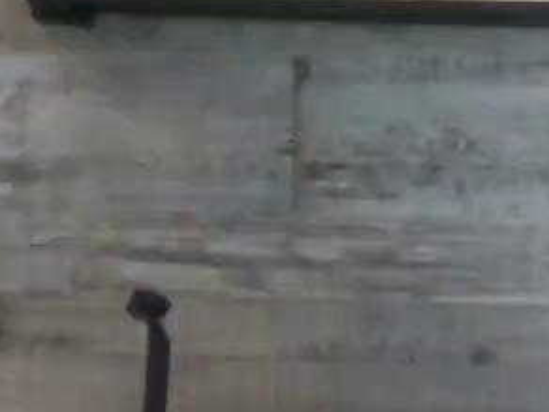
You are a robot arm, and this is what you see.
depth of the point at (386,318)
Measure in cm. 90.1 cm
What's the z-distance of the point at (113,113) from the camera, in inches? 37.1 in
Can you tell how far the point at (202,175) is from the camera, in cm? 92.9 cm
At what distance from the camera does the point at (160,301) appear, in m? 0.918 m
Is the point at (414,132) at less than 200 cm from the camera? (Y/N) Y
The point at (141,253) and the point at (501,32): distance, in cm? 34.4 cm
